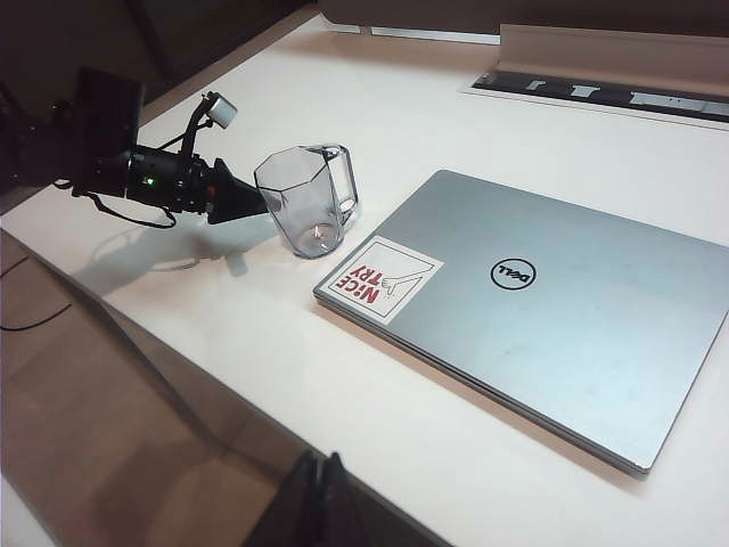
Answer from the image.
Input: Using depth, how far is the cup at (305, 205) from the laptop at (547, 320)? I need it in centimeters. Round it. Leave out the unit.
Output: 27
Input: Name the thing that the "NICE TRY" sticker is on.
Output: A closed silver Dell laptop
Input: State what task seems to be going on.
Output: A robot arm handling a tilted mug
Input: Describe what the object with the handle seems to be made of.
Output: It seems to be made of clear glass or transparent plastic.
